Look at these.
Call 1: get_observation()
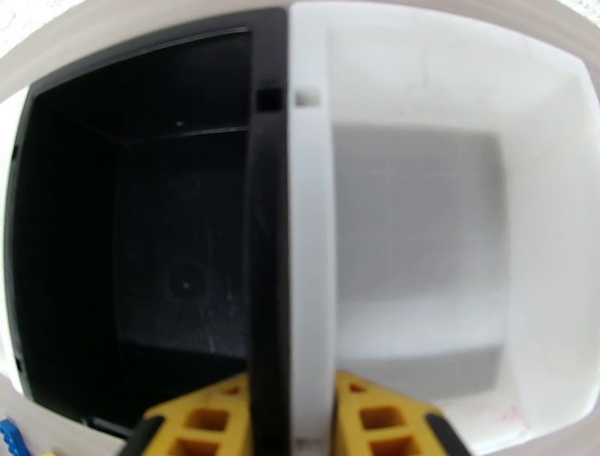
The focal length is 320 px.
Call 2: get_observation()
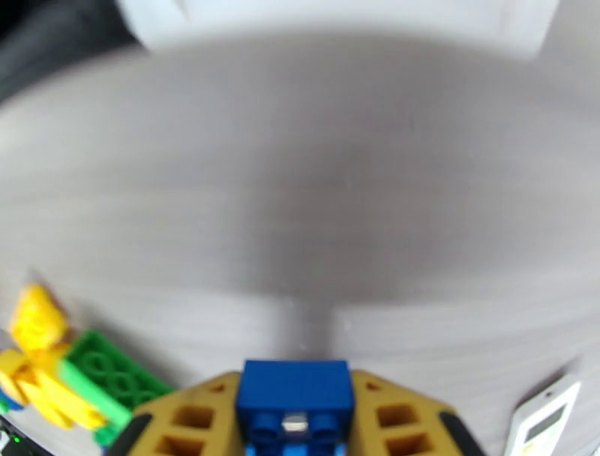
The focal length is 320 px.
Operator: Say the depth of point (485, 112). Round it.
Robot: Roughly 9 cm
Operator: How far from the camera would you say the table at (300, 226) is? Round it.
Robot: Roughly 11 cm
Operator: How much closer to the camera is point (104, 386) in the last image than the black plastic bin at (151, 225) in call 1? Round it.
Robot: 4 cm
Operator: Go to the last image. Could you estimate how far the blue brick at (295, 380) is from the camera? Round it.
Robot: Roughly 7 cm
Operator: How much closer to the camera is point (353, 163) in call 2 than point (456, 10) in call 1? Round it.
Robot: 5 cm
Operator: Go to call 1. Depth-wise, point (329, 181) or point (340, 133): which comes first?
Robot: Point (329, 181)
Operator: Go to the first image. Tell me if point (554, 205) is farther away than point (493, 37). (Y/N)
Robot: Y
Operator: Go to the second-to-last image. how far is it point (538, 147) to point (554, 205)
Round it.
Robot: Roughly 3 cm
